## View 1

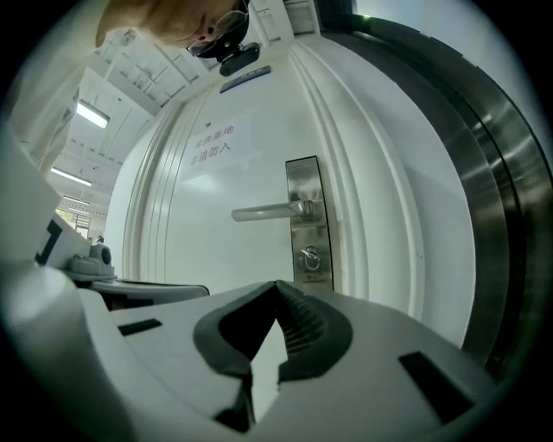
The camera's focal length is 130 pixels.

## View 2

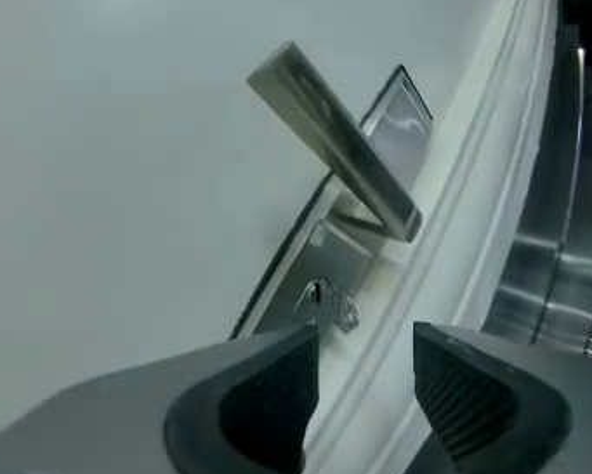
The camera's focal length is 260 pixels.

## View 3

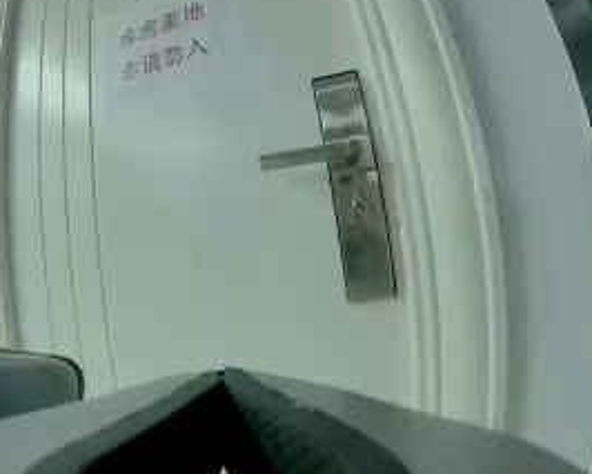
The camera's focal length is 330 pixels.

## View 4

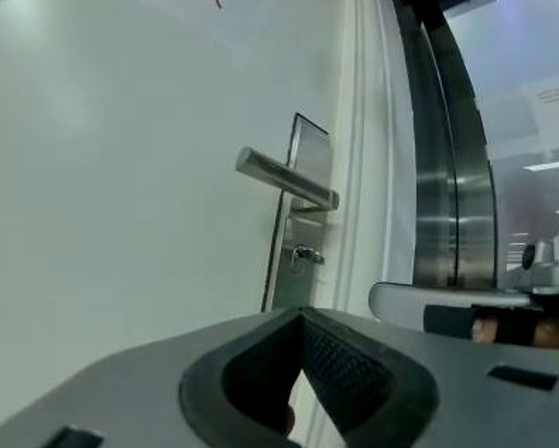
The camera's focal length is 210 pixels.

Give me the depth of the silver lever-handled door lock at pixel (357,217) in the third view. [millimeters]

I'd say 480 mm.

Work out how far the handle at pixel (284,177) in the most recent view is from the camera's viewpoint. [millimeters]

Approximately 198 mm.

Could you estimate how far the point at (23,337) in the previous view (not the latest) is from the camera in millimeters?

Approximately 590 mm.

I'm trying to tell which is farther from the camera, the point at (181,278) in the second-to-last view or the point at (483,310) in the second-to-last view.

Looks like the point at (181,278) in the second-to-last view.

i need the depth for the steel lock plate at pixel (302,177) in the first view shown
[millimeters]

The camera is 257 mm from the steel lock plate at pixel (302,177) in the first view shown.

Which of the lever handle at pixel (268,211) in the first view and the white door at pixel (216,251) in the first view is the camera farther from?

The white door sits farther back.

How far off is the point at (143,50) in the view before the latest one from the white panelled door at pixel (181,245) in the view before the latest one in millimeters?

About 393 mm, straight-line.

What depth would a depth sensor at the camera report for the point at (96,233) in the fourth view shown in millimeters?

That's 163 mm.

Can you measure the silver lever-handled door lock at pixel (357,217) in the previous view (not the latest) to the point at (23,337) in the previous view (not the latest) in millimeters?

Around 744 mm.

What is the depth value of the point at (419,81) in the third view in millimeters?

Maybe 433 mm.

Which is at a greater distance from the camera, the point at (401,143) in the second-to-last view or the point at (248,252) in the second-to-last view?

The point at (248,252) in the second-to-last view is further away.

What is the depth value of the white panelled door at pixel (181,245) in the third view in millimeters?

I'd estimate 533 mm.

